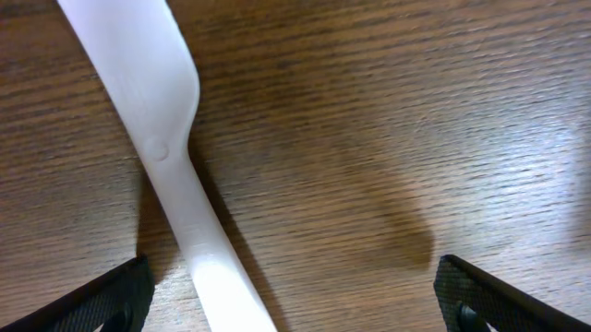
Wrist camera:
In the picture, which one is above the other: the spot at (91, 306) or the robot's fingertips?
The robot's fingertips
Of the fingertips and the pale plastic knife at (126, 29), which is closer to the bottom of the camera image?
The fingertips
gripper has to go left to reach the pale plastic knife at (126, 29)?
Yes
